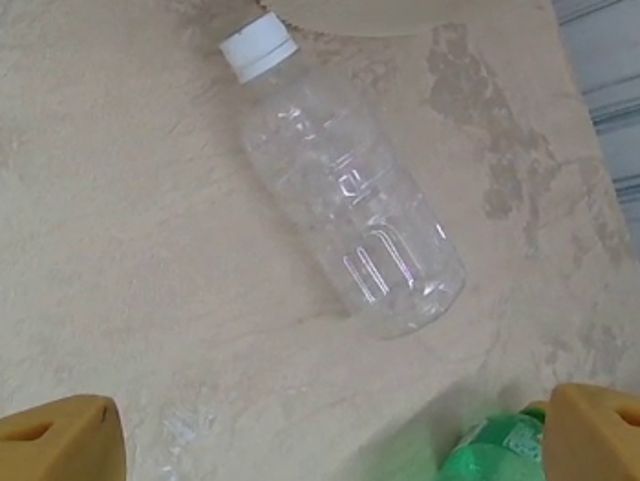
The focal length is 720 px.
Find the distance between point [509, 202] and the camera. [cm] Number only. 51.5
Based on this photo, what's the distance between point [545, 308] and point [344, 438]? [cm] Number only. 22.7
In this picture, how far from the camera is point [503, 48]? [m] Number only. 0.551
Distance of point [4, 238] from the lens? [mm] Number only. 262
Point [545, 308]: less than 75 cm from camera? yes
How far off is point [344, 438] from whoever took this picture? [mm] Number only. 366
